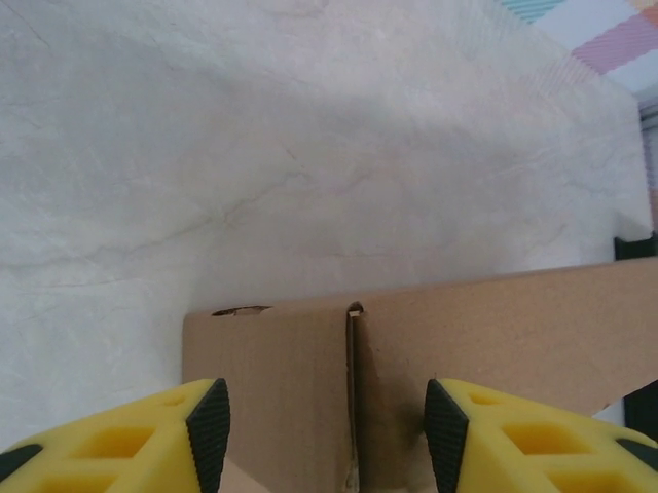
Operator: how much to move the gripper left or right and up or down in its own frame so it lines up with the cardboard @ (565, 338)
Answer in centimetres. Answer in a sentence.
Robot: Aligning the claw with the cardboard @ (565, 338) in the end effector's frame takes 9 cm right and 2 cm down.
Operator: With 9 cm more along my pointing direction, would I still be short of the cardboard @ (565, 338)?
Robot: no
